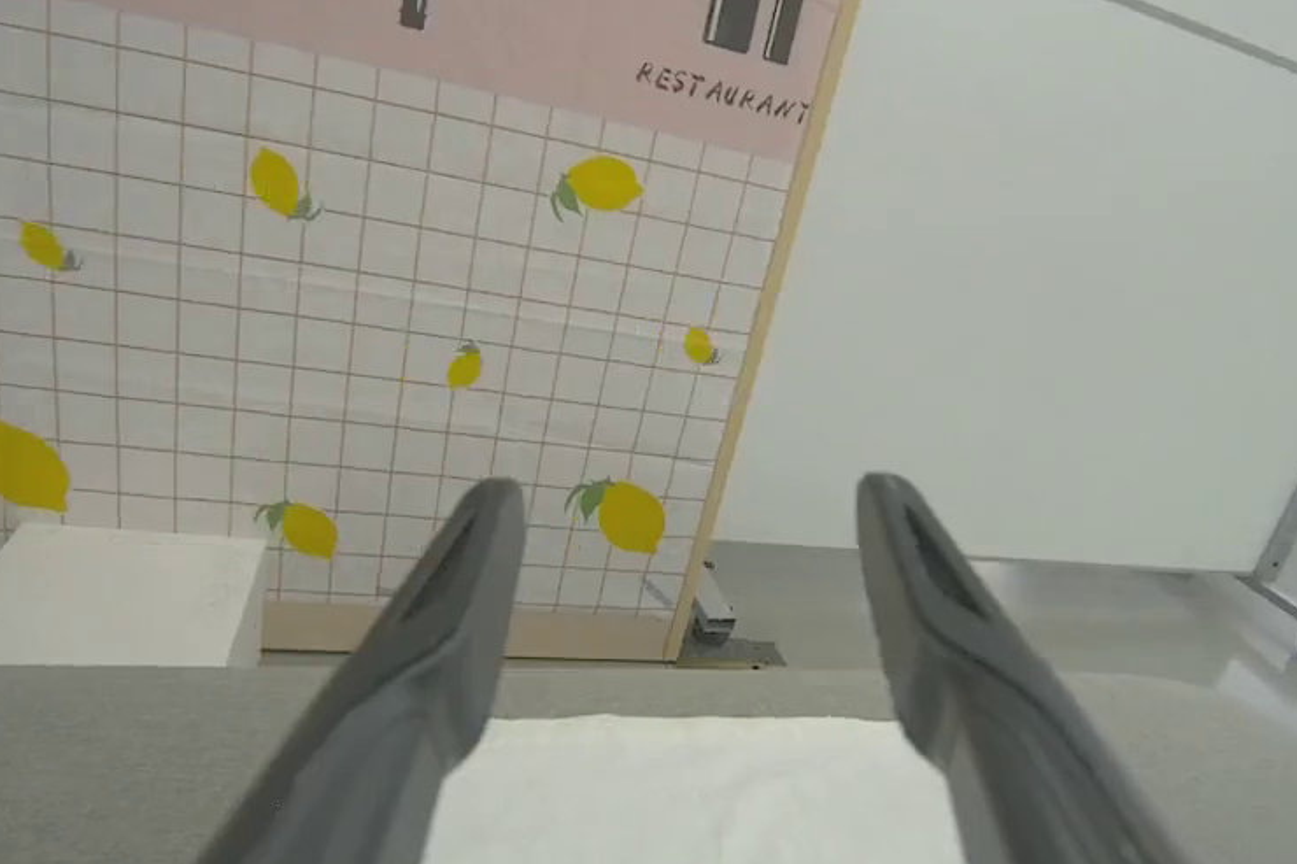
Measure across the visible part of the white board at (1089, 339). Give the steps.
True size ≈ 77.7 cm
Opposite edges: (1028, 555), (1179, 28)
Size in the image = √((1179 − 1028)² + (555 − 28)²) = 548 px
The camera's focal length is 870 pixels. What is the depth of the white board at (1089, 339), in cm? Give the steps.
Distance from the camera = focal length × true size / size in the image = 870 × 77.7 / 548 = 123.4 cm
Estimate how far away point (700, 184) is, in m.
0.843
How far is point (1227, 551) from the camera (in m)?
1.522
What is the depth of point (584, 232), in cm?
83.5
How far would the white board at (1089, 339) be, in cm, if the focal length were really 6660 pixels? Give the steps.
Distance from the camera = focal length × true size / size in the image = 6660 × 77.7 / 548 = 944.3 cm
